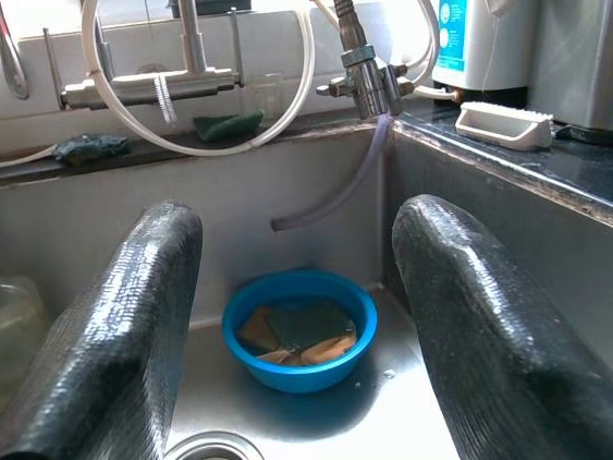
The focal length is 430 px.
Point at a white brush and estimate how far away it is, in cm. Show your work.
Position in the image: (504, 125)
Edges: (457, 118), (551, 136)
Apparent size = √((551 − 457)² + (136 − 118)²) = 96 px
Real size ≈ 7.9 cm
Distance from the camera = focal length × real size / apparent size = 430 × 7.9 / 96 = 35.4 cm
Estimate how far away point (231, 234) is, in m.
0.506
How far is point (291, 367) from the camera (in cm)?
40.7
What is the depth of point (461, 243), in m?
0.076
